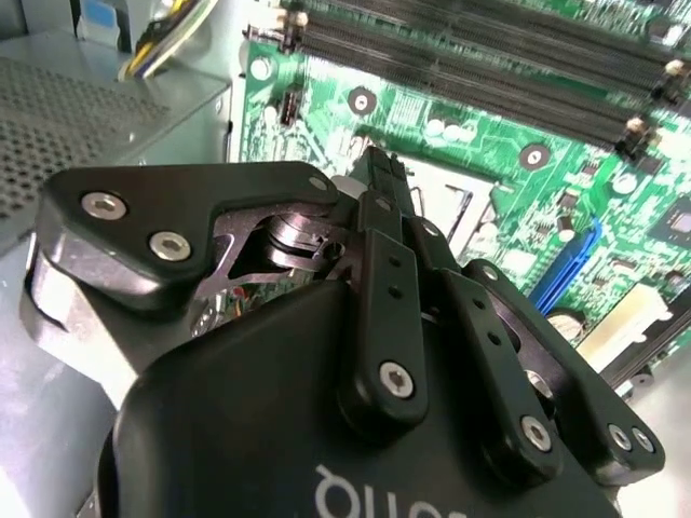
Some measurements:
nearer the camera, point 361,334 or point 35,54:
point 361,334
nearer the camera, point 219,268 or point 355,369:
point 355,369
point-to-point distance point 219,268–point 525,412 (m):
0.07
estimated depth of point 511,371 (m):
0.09
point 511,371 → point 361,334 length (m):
0.03
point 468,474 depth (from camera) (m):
0.07
